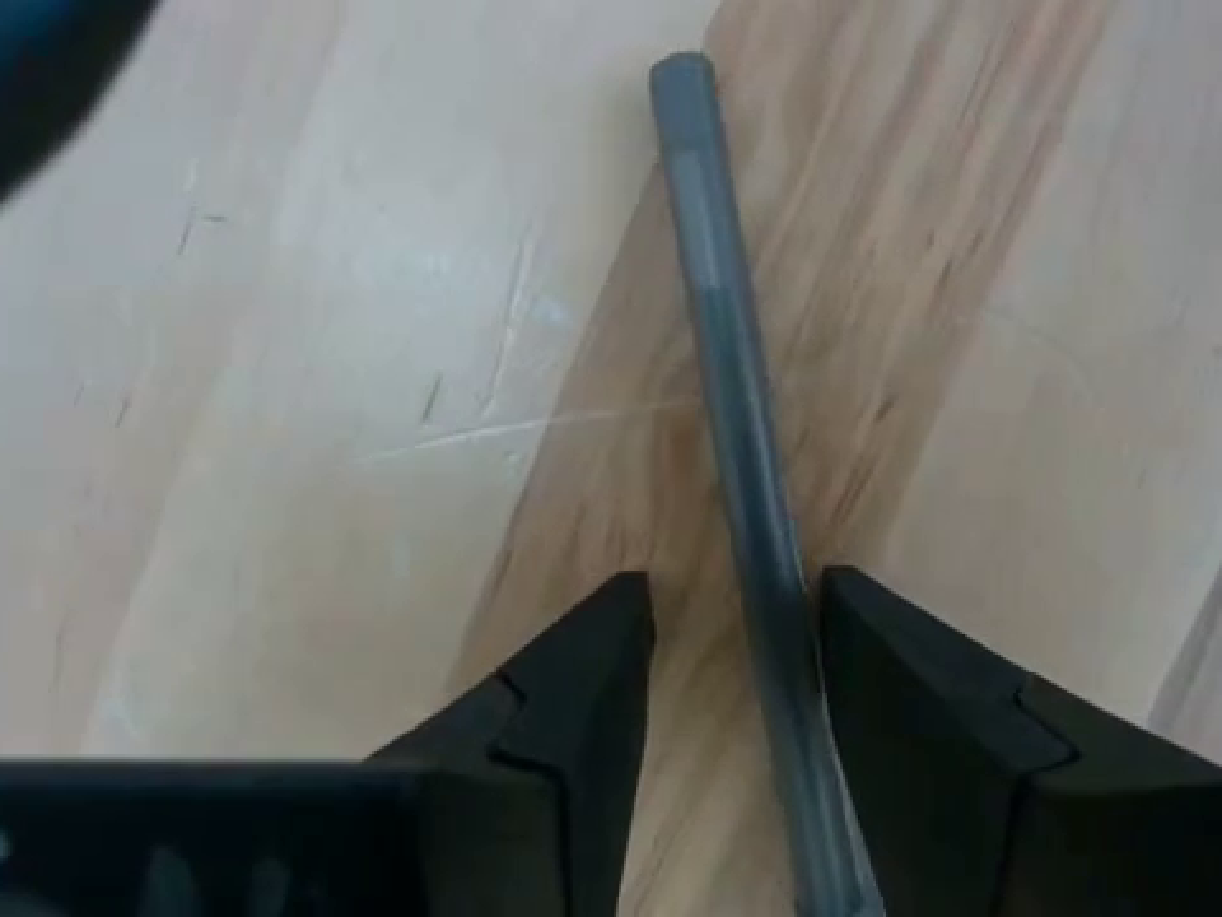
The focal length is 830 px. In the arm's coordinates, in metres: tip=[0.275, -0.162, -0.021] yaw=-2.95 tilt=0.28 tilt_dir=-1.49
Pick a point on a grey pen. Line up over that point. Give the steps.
Grey pen: pixel (762, 533)
Spot straight below the gripper: (741, 610)
Offset right in the picture ~ 0.001 m
Offset up in the picture ~ 0.013 m
Picture right, in the arm's axes = (cos(yaw), sin(yaw)) = (cos(-2.95), sin(-2.95)) = (-0.982, -0.190)
Picture up, in the arm's axes = (-sin(yaw), cos(yaw)) = (0.190, -0.982)
Move = offset right * picture right + offset up * picture up = 0.001 * (-0.982, -0.190) + 0.013 * (0.190, -0.982) = (0.001, -0.013) m
New position = tip + move = (0.275, -0.162) + (0.001, -0.013) = (0.276, -0.175) m
Length of the move = sqrt(0.001**2 + (-0.013)**2) = 0.013 m
Already lined up (within 0.02 m)? 0.013 < 0.02, so yes
